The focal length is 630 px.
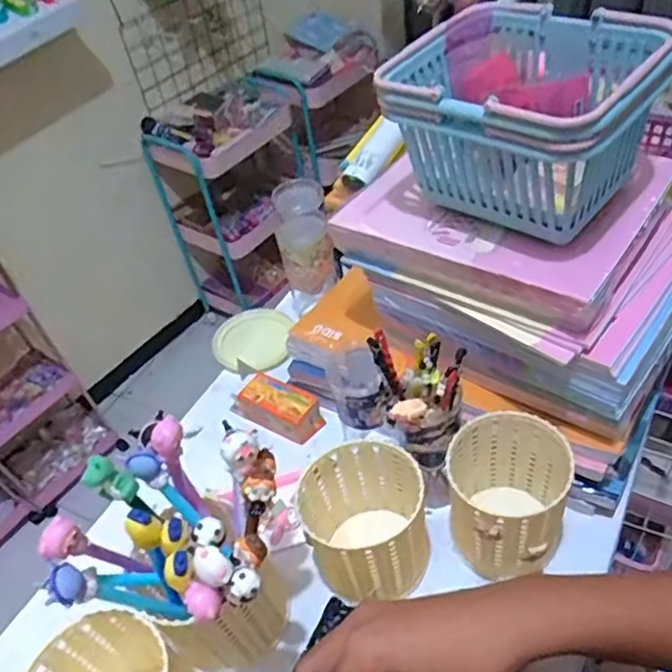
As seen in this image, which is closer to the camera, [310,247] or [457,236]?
[457,236]

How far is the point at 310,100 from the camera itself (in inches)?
77.75

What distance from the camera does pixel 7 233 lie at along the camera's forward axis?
5.925ft

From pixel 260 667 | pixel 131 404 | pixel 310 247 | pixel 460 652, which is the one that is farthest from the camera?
pixel 131 404

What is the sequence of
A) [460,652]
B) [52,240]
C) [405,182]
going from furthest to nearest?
[52,240] > [405,182] > [460,652]

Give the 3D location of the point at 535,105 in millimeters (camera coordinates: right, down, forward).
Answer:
(128, -146, 405)

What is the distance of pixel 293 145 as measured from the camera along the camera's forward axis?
219.5 centimetres

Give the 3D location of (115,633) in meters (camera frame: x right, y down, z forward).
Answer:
(-0.139, 0.190, 0.403)

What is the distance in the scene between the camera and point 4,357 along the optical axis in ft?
5.678

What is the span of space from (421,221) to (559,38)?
0.150 m

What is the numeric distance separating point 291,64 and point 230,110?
0.269 metres

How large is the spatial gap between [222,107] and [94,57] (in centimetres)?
33.6

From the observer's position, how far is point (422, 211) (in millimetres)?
479

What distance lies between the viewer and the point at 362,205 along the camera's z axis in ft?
1.661

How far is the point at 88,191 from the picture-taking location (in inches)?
74.64

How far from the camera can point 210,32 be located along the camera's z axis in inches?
74.10

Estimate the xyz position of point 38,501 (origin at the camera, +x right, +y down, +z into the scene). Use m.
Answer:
(-0.806, 0.459, 1.790)

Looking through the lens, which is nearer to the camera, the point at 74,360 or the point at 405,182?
the point at 405,182

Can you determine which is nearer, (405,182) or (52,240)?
(405,182)

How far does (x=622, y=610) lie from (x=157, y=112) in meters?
1.837

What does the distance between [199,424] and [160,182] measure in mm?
1505

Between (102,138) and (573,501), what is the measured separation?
1.715 metres

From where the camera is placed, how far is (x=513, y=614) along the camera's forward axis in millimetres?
350
